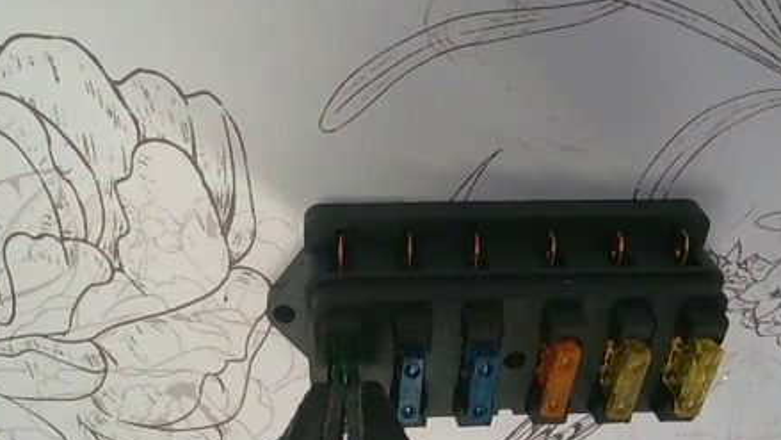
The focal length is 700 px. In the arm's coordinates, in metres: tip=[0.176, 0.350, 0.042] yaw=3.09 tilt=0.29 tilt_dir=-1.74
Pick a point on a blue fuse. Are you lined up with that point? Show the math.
Blue fuse: pixel (411, 362)
Where the gripper would land: (325, 366)
Gap right in the image ~ 0.018 m
Gap up in the image ~ 0.008 m
Image right, in the arm's axes = (cos(yaw), sin(yaw)) = (cos(3.09), sin(3.09)) = (-0.999, 0.052)
Image up, in the arm's axes = (-sin(yaw), cos(yaw)) = (-0.052, -0.999)
Move = gap right * image right + gap up * image up = 0.018 * (-0.999, 0.052) + 0.008 * (-0.052, -0.999) = (-0.018, -0.007) m
Target = tip + move = (0.176, 0.350) + (-0.018, -0.007) = (0.158, 0.343) m
Length of the move = sqrt((-0.018)**2 + (-0.007)**2) = 0.019 m
Lined up (within 0.02 m)? 0.019 < 0.02, so yes
